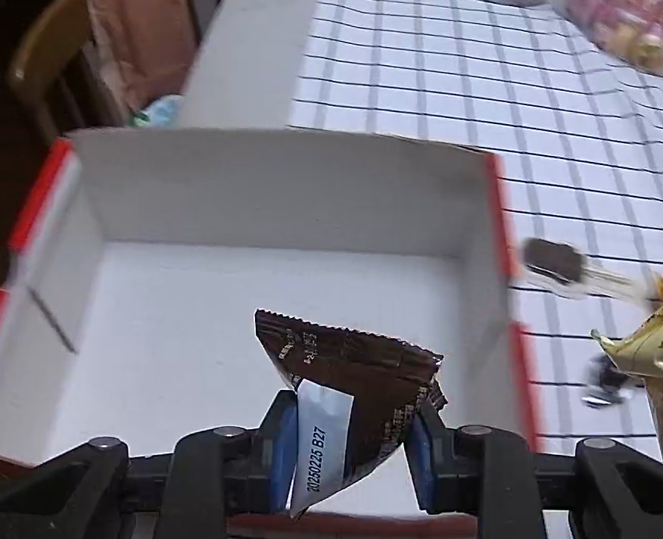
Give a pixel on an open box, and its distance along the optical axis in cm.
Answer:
(281, 188), 37.3 cm

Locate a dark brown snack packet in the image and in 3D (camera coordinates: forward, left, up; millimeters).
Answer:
(357, 378), at (138, -6, -27)

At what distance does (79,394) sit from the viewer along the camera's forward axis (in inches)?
13.68

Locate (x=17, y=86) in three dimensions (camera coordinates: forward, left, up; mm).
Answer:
(552, 360, 208)

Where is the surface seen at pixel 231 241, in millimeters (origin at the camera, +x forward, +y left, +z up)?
(415, 74, 20)

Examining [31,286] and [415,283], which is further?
[415,283]

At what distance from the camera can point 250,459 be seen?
0.337 ft

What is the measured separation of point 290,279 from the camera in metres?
0.404

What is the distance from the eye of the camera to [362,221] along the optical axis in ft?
1.287

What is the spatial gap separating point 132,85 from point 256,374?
1.949 ft

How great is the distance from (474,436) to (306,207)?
0.971 ft

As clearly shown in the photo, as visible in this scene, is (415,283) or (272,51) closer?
(415,283)

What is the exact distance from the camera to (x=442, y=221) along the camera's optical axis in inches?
15.22

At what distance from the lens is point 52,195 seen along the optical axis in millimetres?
320

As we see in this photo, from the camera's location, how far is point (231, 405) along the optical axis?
34.8cm

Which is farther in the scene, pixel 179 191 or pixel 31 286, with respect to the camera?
pixel 179 191

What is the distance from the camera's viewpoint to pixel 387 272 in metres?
0.409

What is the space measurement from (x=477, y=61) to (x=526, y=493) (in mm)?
581

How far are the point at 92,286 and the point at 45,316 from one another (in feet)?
0.243
